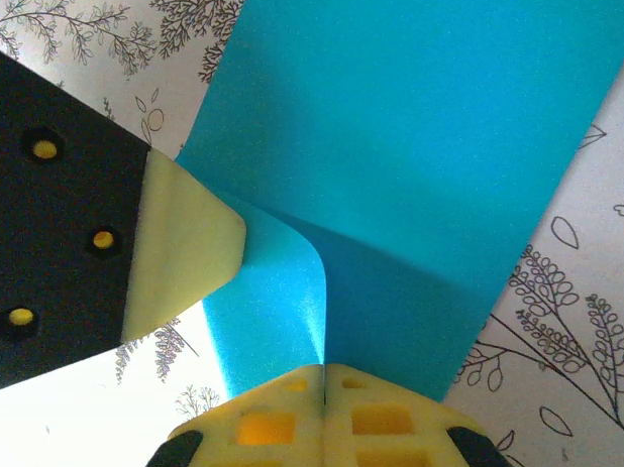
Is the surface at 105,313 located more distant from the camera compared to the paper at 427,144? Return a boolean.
false
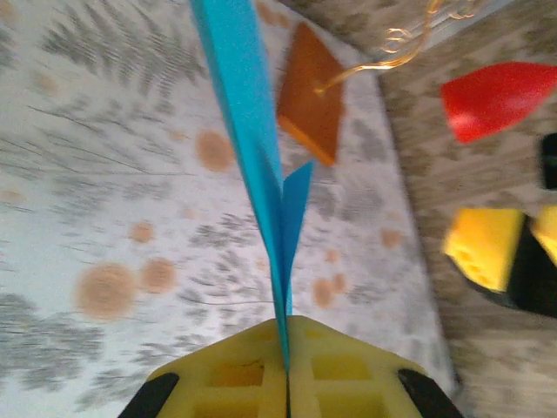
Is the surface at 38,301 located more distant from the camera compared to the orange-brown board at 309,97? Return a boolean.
false
